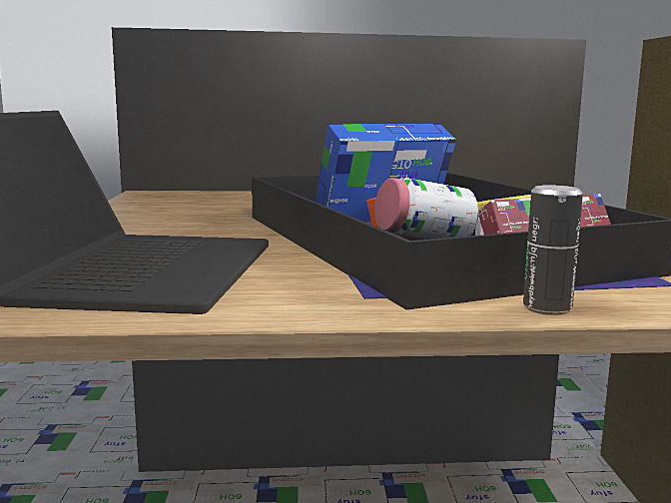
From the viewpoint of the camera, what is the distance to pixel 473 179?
129.5cm

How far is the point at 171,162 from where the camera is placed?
63.20 inches

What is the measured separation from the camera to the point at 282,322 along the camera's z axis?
70.1 cm

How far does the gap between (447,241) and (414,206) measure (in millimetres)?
122

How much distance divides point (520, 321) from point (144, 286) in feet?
1.360

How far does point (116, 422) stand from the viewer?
80.28 inches

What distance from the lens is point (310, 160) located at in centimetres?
161.8

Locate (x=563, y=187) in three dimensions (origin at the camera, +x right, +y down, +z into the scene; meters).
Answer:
(0.245, -0.069, 0.729)

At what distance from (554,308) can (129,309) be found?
1.472ft

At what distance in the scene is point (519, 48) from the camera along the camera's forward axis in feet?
5.186

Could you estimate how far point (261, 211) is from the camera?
1.228 m

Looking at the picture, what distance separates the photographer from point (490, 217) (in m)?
0.898

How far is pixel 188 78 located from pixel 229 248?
0.722 meters

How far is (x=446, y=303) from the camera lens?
0.764 metres

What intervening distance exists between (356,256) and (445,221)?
126 mm

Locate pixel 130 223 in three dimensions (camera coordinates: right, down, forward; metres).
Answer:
(-0.358, -0.050, 1.222)

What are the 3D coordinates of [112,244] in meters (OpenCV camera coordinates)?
(-0.318, -0.011, 0.999)
